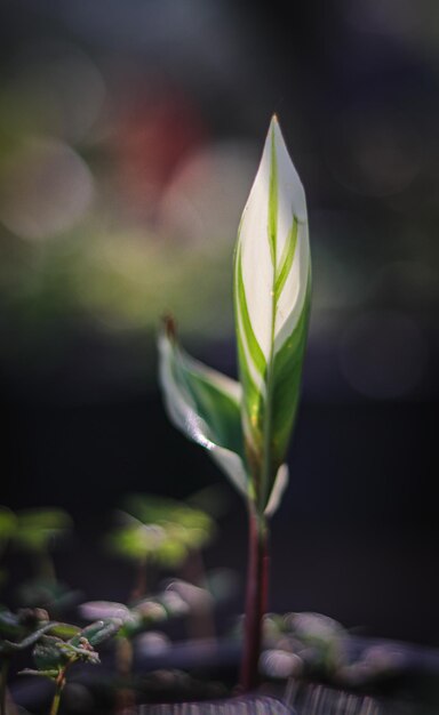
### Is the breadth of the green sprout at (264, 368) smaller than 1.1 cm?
No

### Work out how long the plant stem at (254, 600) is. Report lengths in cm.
Roughly 3.6 cm

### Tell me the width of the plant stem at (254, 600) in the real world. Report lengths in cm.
Roughly 0.4 cm

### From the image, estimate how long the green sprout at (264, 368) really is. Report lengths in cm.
Roughly 10.7 cm

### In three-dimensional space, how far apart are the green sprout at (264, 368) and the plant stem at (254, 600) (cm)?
Roughly 4.8 cm

